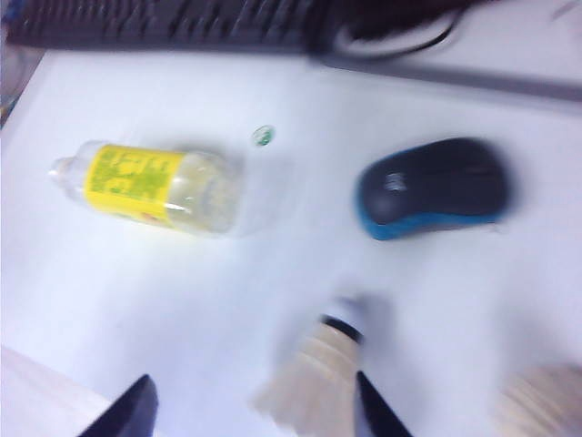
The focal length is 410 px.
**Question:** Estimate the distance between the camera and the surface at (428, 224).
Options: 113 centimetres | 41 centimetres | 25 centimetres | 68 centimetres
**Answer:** 25 centimetres

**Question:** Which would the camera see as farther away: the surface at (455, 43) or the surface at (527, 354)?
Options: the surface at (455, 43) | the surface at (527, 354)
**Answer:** the surface at (455, 43)

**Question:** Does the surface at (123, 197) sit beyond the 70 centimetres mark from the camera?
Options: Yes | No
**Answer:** No

